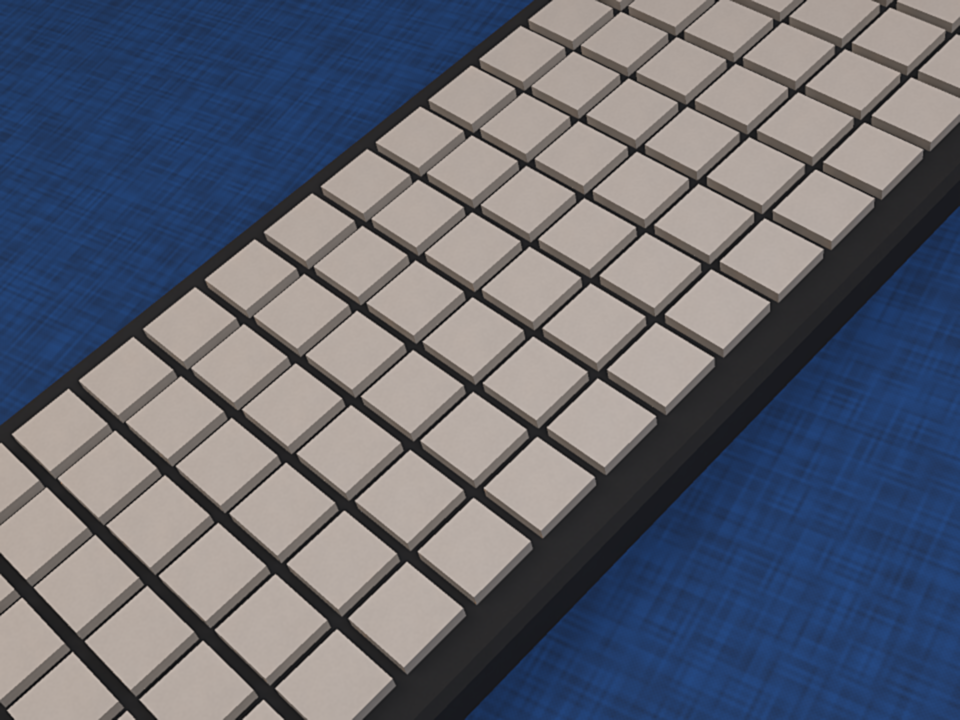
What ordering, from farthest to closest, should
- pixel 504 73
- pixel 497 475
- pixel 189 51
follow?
pixel 189 51, pixel 504 73, pixel 497 475

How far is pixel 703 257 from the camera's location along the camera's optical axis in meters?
0.312

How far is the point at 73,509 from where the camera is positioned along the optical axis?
0.300 meters

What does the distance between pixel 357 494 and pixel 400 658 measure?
1.63 inches

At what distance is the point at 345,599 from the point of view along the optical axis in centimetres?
27.1

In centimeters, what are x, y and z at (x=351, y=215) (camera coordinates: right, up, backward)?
(-3.2, 3.6, -34.1)

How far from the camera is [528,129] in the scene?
34.5 cm

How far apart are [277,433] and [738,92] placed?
0.463 ft

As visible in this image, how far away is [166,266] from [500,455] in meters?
0.122

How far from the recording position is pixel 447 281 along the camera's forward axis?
31.8 centimetres

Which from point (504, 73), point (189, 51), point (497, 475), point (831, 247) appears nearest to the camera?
point (497, 475)

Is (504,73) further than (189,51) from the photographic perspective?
No

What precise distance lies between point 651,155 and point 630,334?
0.057 metres

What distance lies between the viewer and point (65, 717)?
0.871 feet

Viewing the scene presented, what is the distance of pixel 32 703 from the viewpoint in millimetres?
269

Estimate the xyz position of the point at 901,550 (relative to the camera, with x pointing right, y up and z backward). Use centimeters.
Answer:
(8.4, -3.8, -27.6)

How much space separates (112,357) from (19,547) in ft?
0.167

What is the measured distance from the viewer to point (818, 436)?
0.296 metres

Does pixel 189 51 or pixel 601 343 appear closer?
pixel 601 343

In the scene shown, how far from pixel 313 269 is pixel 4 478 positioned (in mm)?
85

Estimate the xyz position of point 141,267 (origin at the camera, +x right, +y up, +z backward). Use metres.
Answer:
(-0.089, 0.024, -0.363)

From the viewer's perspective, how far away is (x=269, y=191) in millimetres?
373

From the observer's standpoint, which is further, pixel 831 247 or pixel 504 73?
pixel 504 73
